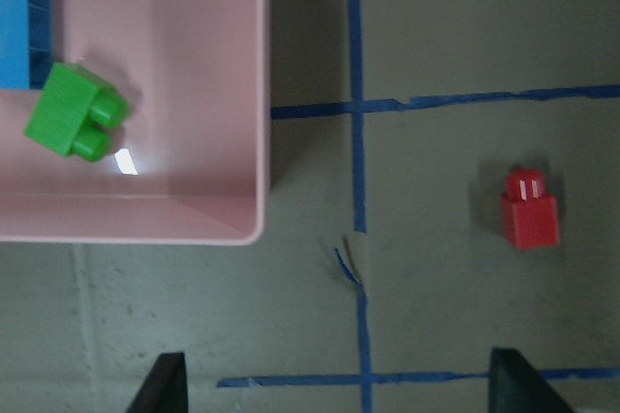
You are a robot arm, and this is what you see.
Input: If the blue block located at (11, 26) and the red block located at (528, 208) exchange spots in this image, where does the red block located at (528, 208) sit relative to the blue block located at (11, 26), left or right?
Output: left
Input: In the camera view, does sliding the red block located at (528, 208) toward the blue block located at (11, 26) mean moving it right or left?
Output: left
